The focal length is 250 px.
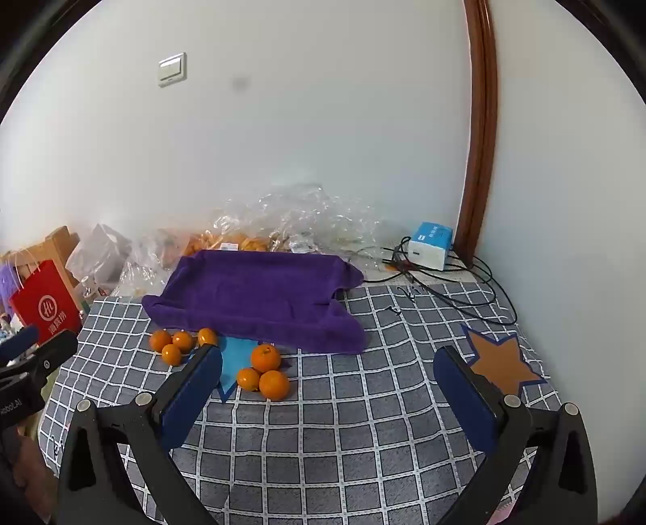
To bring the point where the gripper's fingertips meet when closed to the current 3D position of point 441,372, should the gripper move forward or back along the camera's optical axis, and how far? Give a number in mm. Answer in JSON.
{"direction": "back", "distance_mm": 33}

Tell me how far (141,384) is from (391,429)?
363 millimetres

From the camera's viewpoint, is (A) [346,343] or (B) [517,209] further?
(B) [517,209]

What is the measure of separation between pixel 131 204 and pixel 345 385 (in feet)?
2.58

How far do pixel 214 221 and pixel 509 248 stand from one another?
2.386ft

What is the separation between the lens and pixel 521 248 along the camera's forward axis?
0.43 m

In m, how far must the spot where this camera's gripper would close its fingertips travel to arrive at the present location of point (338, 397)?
0.20

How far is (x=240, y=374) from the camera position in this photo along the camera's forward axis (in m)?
0.30

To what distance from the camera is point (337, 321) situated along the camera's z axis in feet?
1.17

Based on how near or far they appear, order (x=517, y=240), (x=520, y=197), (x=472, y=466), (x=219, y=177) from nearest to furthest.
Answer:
(x=472, y=466)
(x=520, y=197)
(x=517, y=240)
(x=219, y=177)

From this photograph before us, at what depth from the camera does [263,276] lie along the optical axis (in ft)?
1.66

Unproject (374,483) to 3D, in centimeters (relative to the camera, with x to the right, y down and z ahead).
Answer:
(5.1, 22.5, 19.5)

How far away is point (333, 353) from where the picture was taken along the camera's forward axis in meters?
0.35

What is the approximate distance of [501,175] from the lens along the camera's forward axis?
467mm

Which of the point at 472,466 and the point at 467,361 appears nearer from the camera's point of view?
the point at 472,466

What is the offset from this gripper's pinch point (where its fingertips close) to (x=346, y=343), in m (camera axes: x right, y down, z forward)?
(0.026, 0.062, 0.220)

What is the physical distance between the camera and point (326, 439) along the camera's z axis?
24.2cm

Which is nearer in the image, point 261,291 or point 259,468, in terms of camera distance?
point 259,468

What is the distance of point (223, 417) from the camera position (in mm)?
259

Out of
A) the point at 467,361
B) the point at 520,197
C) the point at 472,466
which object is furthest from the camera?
the point at 520,197

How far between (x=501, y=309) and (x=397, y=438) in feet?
1.18

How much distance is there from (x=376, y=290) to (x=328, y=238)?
0.18m

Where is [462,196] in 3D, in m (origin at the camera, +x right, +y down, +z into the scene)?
(0.384, -0.224, 0.611)

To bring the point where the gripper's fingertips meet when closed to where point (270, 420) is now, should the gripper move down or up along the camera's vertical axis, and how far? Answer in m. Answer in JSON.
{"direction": "down", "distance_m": 0.140}

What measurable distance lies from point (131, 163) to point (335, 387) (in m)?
0.79

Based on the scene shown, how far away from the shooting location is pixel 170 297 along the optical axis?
0.41 metres

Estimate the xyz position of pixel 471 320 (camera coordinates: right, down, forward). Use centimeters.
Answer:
(26.1, 8.2, 39.3)
